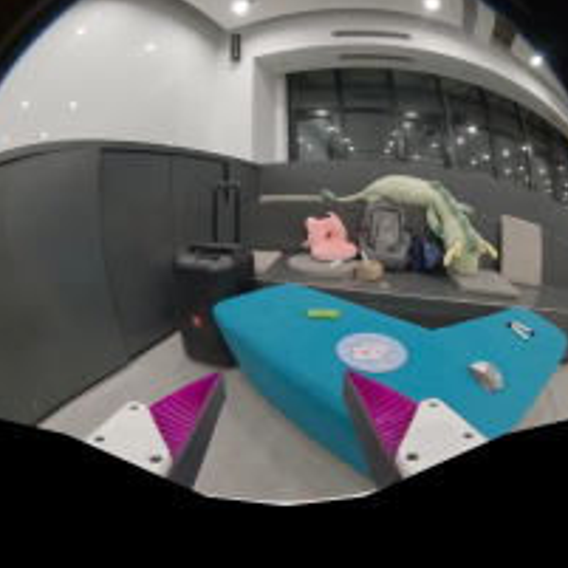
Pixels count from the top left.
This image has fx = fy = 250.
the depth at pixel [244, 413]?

3.0ft

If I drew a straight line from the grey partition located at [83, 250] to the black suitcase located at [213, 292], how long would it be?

2.1ft

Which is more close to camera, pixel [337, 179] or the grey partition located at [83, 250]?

The grey partition located at [83, 250]

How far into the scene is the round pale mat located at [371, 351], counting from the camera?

2.1ft

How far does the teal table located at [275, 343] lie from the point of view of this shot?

2.3ft

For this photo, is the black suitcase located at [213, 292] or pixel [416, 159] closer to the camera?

The black suitcase located at [213, 292]

